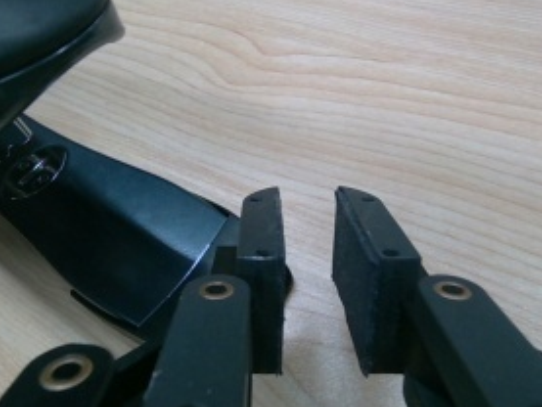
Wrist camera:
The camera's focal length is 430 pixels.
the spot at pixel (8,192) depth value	6.4in
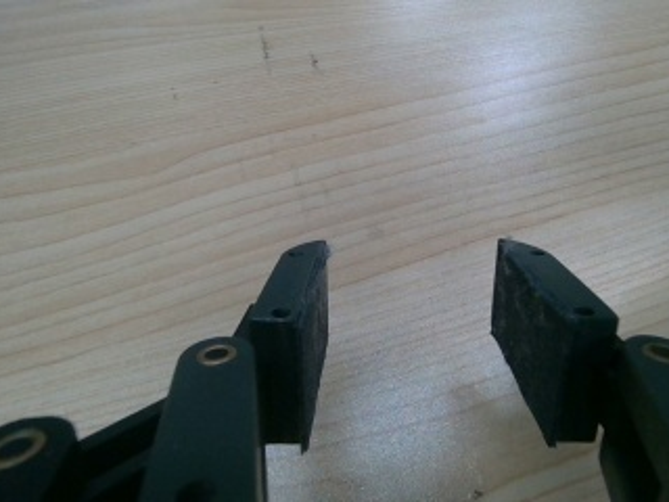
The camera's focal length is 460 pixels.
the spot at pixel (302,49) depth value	8.6in
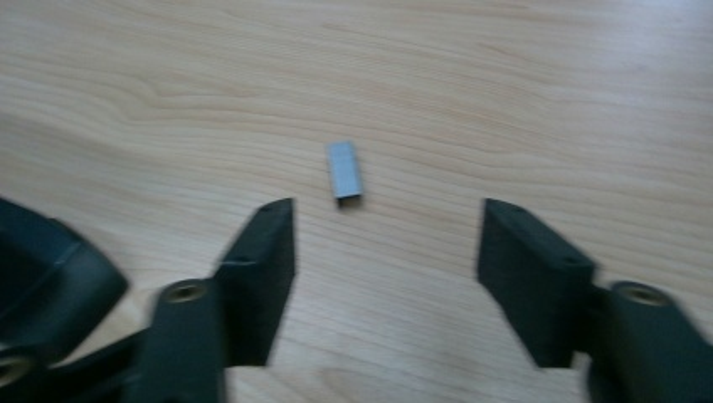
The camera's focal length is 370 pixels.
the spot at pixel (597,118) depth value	7.8in
